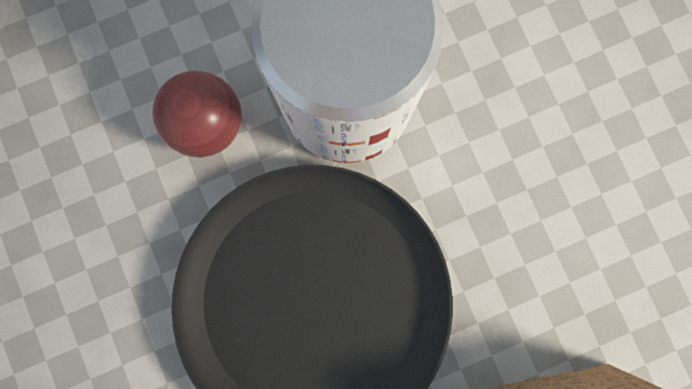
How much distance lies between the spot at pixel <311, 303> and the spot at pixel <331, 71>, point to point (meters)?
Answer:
~0.144 meters
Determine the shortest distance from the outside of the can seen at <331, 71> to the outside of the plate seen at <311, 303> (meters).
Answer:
~0.004 meters
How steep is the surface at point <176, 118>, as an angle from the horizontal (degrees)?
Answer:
~22 degrees
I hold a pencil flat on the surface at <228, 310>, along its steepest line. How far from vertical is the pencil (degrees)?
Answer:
~90 degrees
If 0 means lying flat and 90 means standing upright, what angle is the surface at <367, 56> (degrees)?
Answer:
~0 degrees
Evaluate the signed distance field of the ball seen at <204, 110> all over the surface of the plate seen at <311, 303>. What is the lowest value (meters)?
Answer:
~0.021 meters
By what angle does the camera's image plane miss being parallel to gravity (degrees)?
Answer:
~85 degrees
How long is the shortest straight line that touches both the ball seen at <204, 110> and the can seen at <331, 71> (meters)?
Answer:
~0.021 meters
